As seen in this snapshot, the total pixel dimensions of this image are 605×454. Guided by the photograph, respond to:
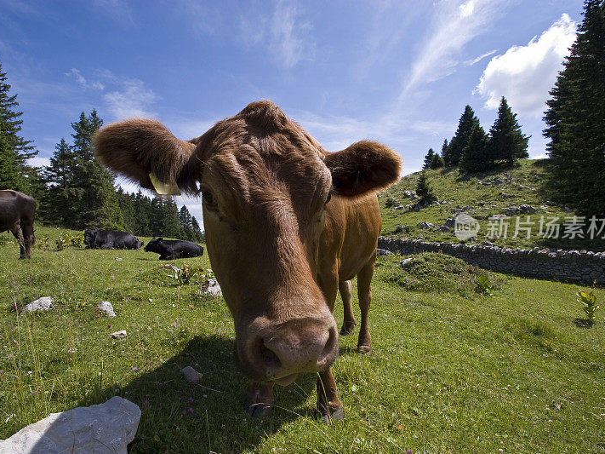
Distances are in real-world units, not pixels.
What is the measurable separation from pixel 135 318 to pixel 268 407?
133 inches

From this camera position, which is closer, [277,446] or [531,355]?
[277,446]

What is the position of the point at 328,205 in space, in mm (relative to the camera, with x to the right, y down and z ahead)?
(279, -235, 3107)

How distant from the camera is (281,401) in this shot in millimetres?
3358

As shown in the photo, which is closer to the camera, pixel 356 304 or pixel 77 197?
pixel 356 304

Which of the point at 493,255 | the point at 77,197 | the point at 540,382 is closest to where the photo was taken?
the point at 540,382

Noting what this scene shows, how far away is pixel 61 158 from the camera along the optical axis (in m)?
38.6

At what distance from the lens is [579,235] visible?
1969 centimetres

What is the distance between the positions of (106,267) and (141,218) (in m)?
73.9

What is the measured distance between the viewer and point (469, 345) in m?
5.97

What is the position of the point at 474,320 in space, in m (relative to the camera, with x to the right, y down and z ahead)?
(4.54, 2.46, 7.53)

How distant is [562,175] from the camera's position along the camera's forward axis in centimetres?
2396

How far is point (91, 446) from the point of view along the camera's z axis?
1960 millimetres

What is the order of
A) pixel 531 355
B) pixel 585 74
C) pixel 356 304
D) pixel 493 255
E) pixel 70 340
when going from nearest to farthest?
pixel 70 340 < pixel 531 355 < pixel 356 304 < pixel 493 255 < pixel 585 74

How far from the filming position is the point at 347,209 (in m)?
4.03

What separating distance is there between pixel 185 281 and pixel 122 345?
375 centimetres

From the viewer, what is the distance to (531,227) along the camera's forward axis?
73.6 feet

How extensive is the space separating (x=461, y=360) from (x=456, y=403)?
153cm

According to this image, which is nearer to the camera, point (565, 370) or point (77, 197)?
point (565, 370)

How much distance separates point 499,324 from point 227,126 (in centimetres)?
824

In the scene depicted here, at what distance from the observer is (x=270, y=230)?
1.93 meters

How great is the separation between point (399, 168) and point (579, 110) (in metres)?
29.4

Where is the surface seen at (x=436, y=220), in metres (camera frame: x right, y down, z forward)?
(13.62, -0.72, 28.85)
